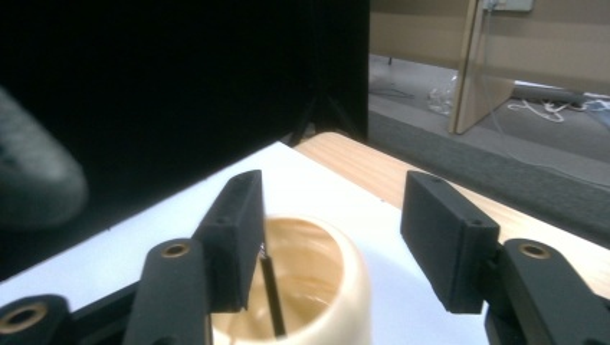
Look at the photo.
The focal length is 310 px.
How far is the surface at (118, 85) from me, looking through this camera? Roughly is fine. 0.74 m or so.
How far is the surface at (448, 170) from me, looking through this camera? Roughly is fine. 1.57 m or so.
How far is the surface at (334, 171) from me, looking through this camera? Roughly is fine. 0.43 m or so.
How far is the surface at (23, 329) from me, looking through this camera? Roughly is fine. 0.05 m or so.
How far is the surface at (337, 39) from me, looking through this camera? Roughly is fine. 1.21 m or so.
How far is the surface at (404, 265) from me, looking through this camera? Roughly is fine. 0.27 m or so.
